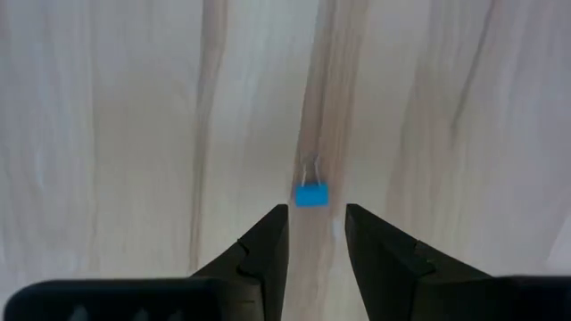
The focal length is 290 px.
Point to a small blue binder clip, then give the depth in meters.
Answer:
[310,194], 0.141 meters

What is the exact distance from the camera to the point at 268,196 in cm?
14.2

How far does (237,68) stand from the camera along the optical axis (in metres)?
0.126

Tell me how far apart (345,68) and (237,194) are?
0.254 feet

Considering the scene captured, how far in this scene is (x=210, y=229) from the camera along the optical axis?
0.480 ft

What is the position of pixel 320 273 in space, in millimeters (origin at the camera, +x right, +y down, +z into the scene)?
(18, 59, 154)

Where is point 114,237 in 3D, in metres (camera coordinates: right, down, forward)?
(-0.089, 0.038, 0.147)

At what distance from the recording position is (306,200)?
141 millimetres

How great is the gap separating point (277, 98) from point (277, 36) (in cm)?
2.6

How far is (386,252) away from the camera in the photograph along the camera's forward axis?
0.070m

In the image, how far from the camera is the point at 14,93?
127 mm

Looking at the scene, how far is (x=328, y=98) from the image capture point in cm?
13.0

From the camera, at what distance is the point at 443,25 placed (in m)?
0.122

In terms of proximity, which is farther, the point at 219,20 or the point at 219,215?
the point at 219,215

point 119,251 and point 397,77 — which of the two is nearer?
point 397,77

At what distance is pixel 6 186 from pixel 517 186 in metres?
0.251

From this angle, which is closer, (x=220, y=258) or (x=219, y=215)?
(x=220, y=258)
